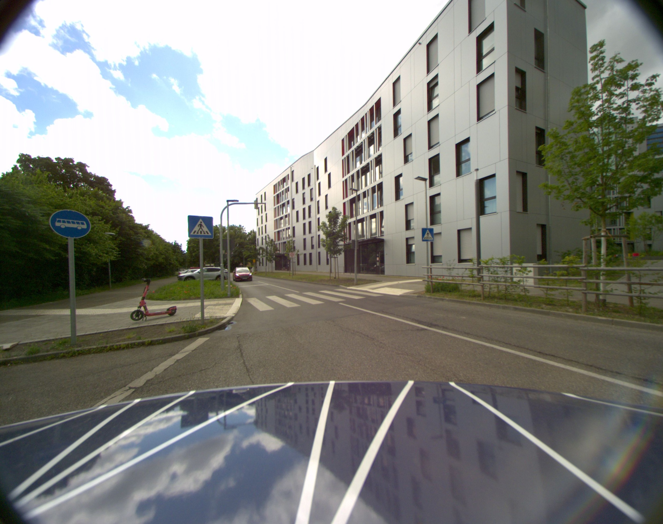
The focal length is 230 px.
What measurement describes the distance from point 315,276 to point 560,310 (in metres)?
20.6

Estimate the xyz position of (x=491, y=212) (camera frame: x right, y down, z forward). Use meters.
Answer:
(9.35, -3.04, 13.70)

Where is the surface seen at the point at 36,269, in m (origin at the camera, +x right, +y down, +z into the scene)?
(-14.67, 0.24, 11.53)

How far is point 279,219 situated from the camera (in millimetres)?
53188

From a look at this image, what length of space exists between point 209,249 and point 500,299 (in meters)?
43.5

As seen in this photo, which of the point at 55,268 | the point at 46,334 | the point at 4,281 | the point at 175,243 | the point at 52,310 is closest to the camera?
the point at 46,334

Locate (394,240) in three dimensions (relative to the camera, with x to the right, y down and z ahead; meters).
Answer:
(5.57, -2.14, 21.00)

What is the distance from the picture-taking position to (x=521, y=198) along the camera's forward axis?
13073 millimetres

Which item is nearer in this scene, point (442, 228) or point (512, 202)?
point (512, 202)

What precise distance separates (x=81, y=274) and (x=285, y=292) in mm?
13355

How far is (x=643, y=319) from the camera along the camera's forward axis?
506cm

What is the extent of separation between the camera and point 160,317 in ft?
23.5

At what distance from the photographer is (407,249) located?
19.9 m

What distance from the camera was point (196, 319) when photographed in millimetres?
7455

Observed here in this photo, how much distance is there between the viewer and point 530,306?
6880 mm

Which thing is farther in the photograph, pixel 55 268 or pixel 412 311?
pixel 55 268

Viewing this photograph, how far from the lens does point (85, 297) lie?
41.9 feet

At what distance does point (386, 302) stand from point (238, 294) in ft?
27.4

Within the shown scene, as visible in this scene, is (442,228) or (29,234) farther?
(442,228)

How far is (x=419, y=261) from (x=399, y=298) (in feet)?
29.6

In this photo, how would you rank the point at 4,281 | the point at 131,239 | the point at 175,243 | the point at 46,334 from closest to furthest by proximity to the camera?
the point at 46,334 → the point at 4,281 → the point at 131,239 → the point at 175,243

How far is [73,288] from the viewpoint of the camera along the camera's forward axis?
49.0 ft

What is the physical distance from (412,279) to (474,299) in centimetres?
877
